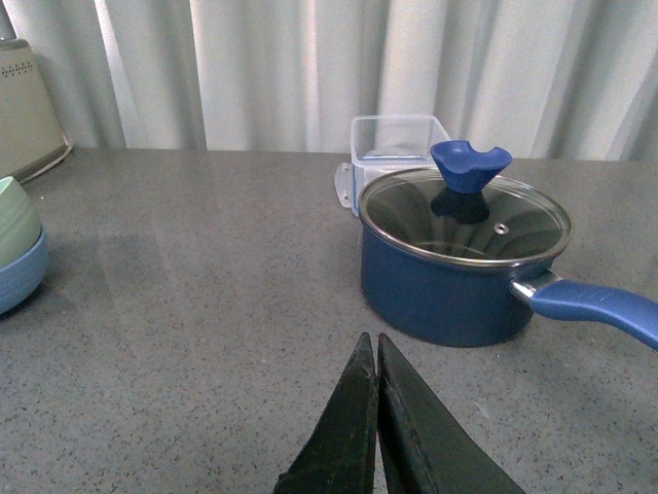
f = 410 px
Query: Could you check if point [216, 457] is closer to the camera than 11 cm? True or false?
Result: false
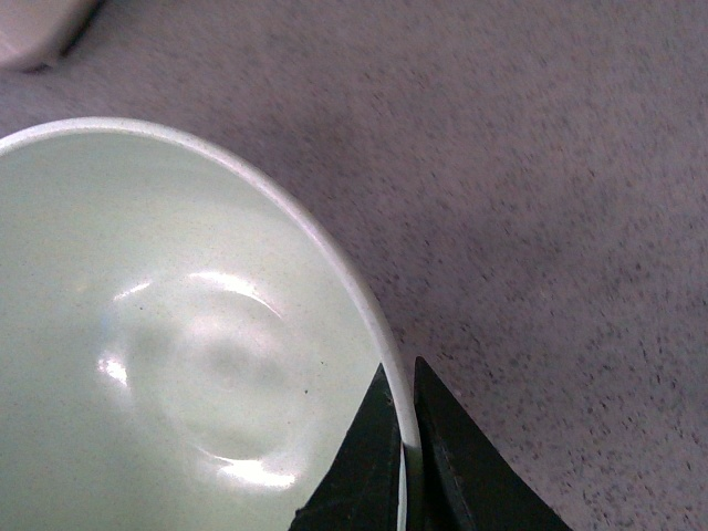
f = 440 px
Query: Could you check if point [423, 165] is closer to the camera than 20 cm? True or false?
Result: false
